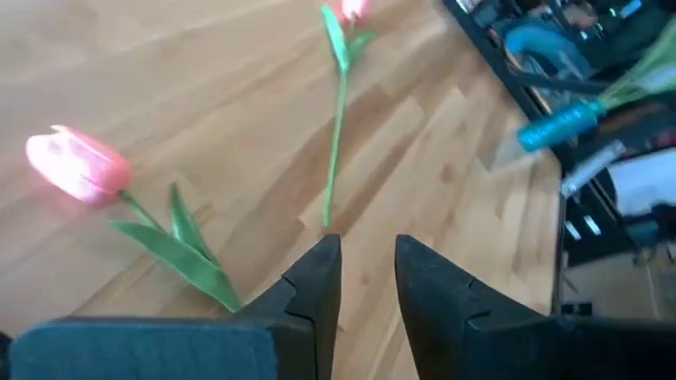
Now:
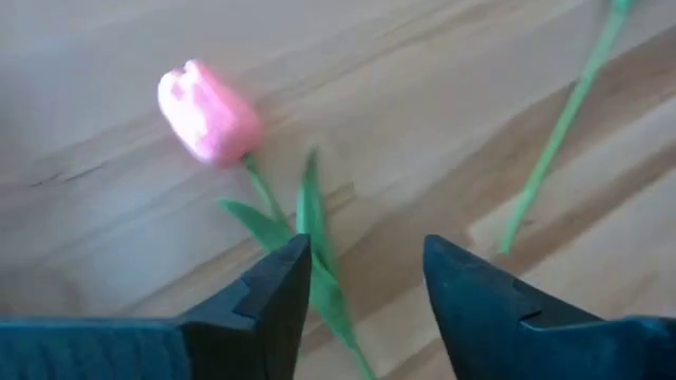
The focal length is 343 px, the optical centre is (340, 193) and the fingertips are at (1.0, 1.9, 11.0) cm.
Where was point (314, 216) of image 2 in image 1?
[190, 228]
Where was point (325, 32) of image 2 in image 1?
[161, 99]
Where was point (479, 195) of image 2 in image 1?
[299, 194]
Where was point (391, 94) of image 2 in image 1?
[221, 138]
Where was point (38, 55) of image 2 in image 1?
out of view
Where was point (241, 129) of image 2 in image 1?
[119, 169]
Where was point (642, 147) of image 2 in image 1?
[382, 150]
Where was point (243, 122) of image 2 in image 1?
[119, 165]
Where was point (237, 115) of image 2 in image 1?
[113, 160]
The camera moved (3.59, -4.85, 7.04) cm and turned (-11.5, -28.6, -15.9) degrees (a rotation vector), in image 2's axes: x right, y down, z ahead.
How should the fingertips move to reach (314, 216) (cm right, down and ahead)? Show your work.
In image 1: (190, 228)
Lens distortion: small
Corrected for the turn = (190, 228) rotated by (11.5, 28.6, 15.9) degrees = (374, 142)
Disparity in y = 142 - 216 = -74 px
Pixels from centre = 142 - 193 = -51 px
Depth = (focal length * move down - pixels from centre * move ahead) / disparity = (343 * (-4.85) - (-51) * 7.04) / (-74) = (-1663.55 - (-359.04)) / (-74) = -1304.51 / (-74) = 17.6 cm
Right of the camera = (x - centre x) * depth / focal length = (314 - 340) * 17.6 / 343 = -1.3 cm
Down from the camera = (y - centre y) * depth / focal length = (216 - 193) * 17.6 / 343 = 1.2 cm
From the fingertips = (right, down, depth) - fingertips = (-1.3, 1.2, 17.6) - (1.0, 1.9, 11.0) = (-2.3, -0.7, 6.6) cm
Is that point where the fingertips would close? no
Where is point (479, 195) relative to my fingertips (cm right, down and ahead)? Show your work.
In image 1: (299, 194)
Lens distortion: small
Corrected for the turn = (299, 194) rotated by (11.5, 28.6, 15.9) degrees = (488, 135)
Disparity in y = 135 - 195 = -60 px
Pixels from centre = 135 - 193 = -58 px
Depth = (focal length * move down - pixels from centre * move ahead) / disparity = (343 * (-4.85) - (-58) * 7.04) / (-60) = (-1663.55 - (-408.32)) / (-60) = -1255.23 / (-60) = 20.9 cm
Right of the camera = (x - centre x) * depth / focal length = (479 - 340) * 20.9 / 343 = 8.5 cm
Down from the camera = (y - centre y) * depth / focal length = (195 - 193) * 20.9 / 343 = 0.1 cm
From the fingertips = (right, down, depth) - fingertips = (8.5, 0.1, 20.9) - (1.0, 1.9, 11.0) = (7.5, -1.8, 9.9) cm
Is that point where the fingertips would close? no
